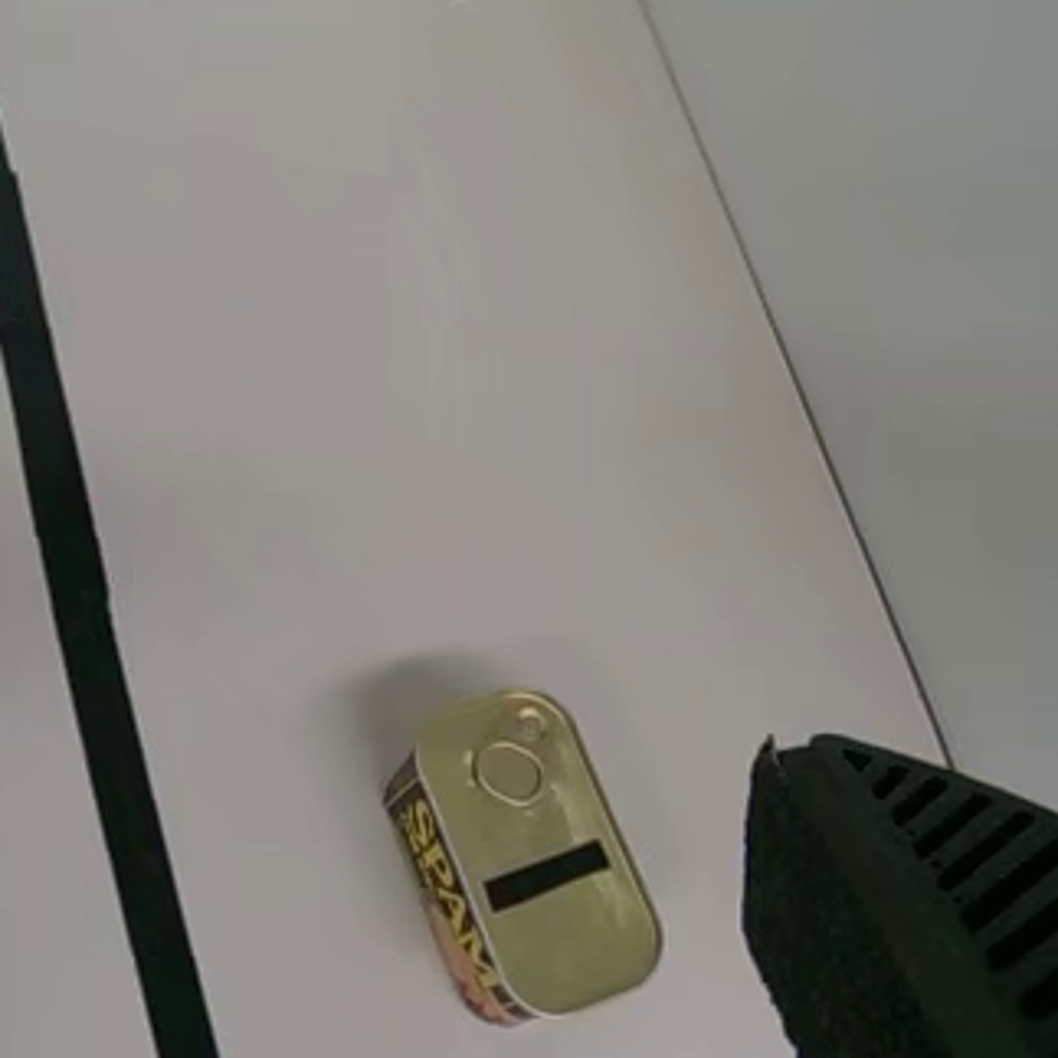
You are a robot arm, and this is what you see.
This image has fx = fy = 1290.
The SPAM tin @ column 584, row 941 is roughly 65 mm across.
The longest visible dimension of the SPAM tin @ column 584, row 941 is 101 mm.
